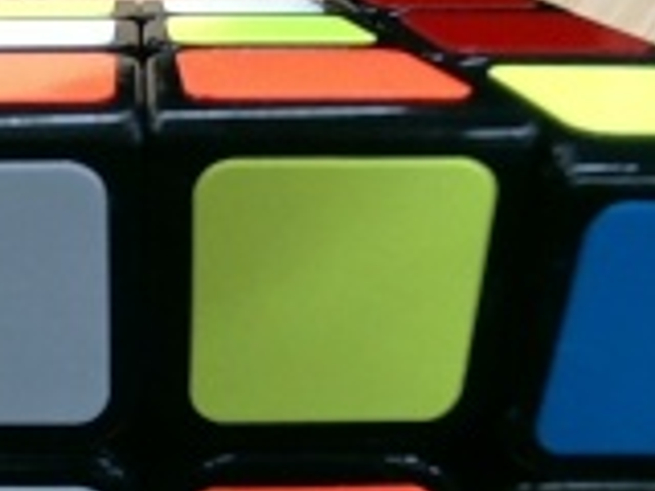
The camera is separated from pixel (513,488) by 65 millimeters.
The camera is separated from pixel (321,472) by 63 millimeters.
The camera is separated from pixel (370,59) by 69 millimeters.
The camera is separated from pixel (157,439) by 60 millimeters.
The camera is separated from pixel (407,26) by 82 millimeters.
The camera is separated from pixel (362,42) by 75 millimeters.
